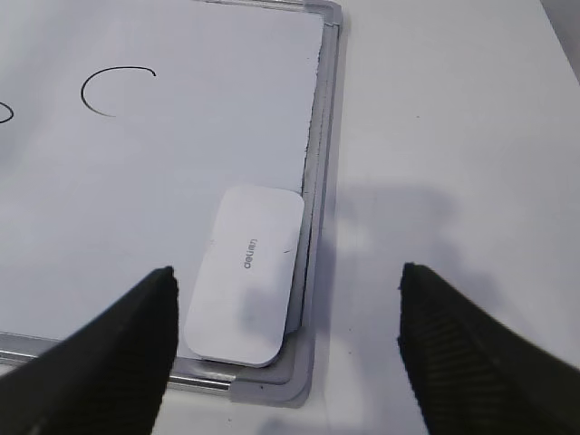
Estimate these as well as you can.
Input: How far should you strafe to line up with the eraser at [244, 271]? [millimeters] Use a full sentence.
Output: Centering the tool tip on the eraser at [244, 271] calls for a sideways translation of 26 mm to the left.
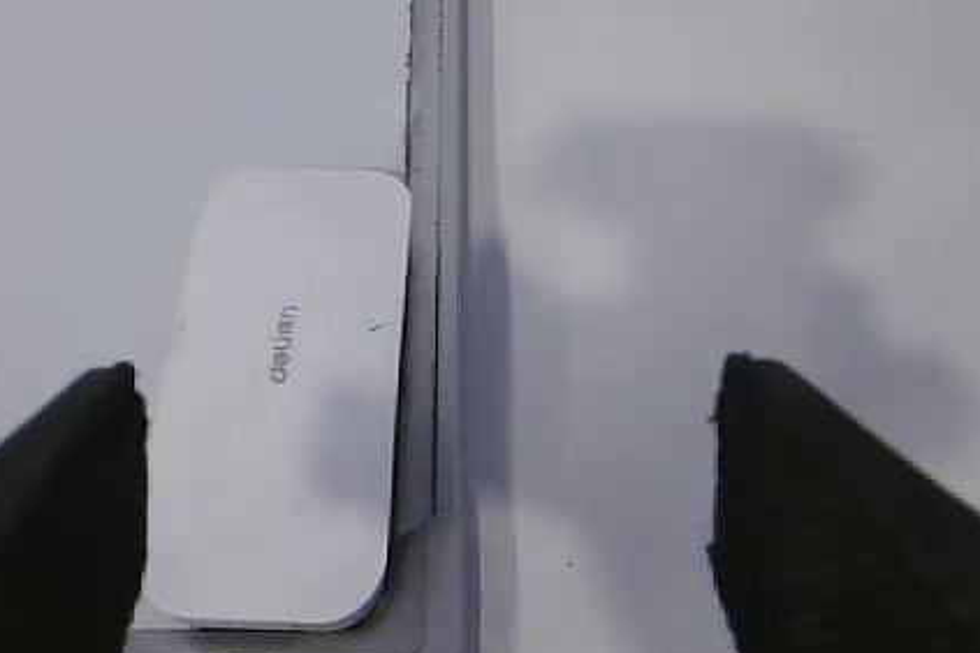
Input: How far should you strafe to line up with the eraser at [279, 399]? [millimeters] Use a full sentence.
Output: Centering the tool tip on the eraser at [279, 399] calls for a sideways translation of 34 mm to the left.
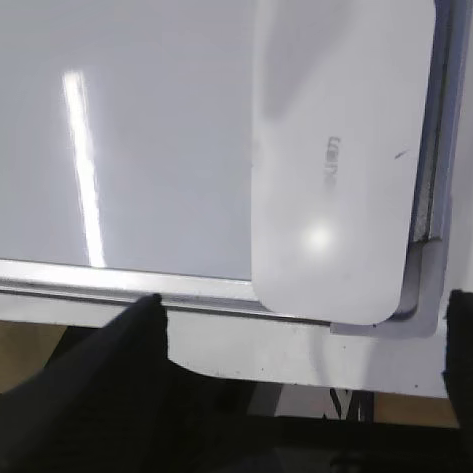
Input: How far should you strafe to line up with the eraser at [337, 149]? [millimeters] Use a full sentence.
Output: Centering the tool tip on the eraser at [337, 149] calls for a sideways translation of 13 mm to the right.
